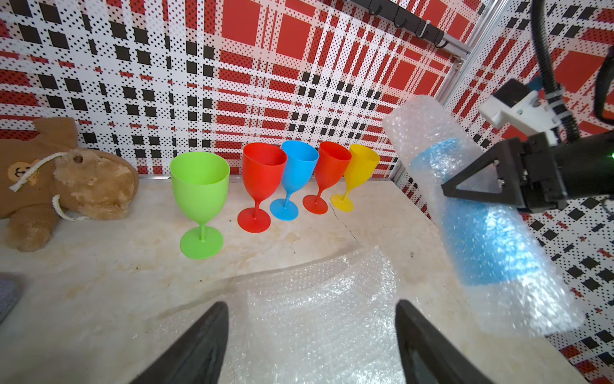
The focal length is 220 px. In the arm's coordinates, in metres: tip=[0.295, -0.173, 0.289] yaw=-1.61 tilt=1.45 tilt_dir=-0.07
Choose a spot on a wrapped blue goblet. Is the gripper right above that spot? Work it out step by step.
Wrapped blue goblet: at (482, 239)
Going straight down, the gripper lands: below the picture
Error right in the picture: about 0.204 m
Error up in the picture: about 0.117 m
Picture right, in the arm's axes = (cos(yaw), sin(yaw)) = (cos(-1.61), sin(-1.61)) = (-0.039, -0.999)
Picture up, in the arm's axes = (-sin(yaw), cos(yaw)) = (0.999, -0.039)
Move = error right * picture right + error up * picture up = 0.204 * (-0.039, -0.999) + 0.117 * (0.999, -0.039) = (0.109, -0.208) m
New position = tip + move = (0.295, -0.173) + (0.109, -0.208) = (0.404, -0.381) m
Length of the move = sqrt(0.109^2 + (-0.208)^2) = 0.235 m
Lined up (within 0.02 m)? 0.235 >= 0.02, so no
